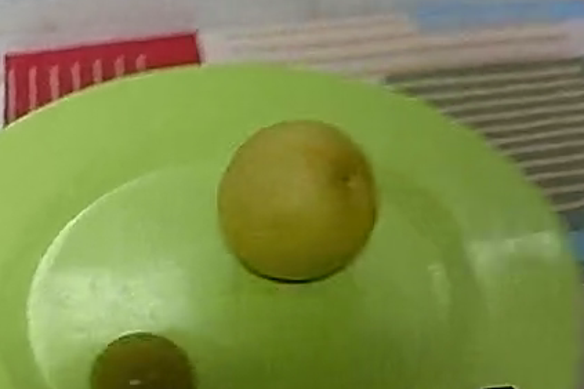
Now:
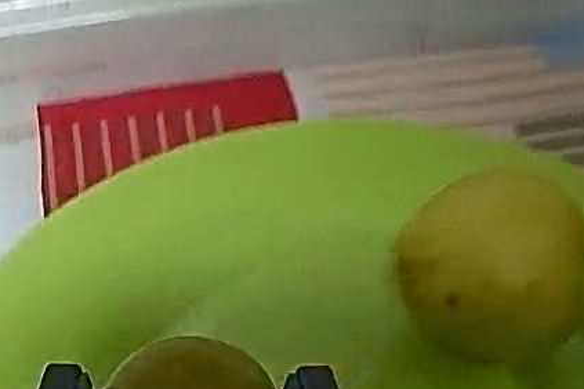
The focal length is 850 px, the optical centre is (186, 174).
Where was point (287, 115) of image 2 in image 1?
[193, 65]
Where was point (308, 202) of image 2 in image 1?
[200, 124]
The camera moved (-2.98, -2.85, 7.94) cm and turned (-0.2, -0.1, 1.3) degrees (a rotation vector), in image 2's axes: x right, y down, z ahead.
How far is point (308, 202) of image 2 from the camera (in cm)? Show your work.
Match in image 1: (200, 124)
Lens distortion: small
Without the rotation = (200, 124) rotated by (0.2, 0.1, -1.3) degrees = (200, 121)
Shift in x = 200 - 308 = -108 px
Pixels from centre = 200 - 186 = 14 px
Depth = (focal length × move right - pixels from centre × move ahead) / shift = (850 × (-2.98) - 14 × 7.94) / (-108) = (-2533 - 111.16) / (-108) = -2644.16 / (-108) = 24.5 cm
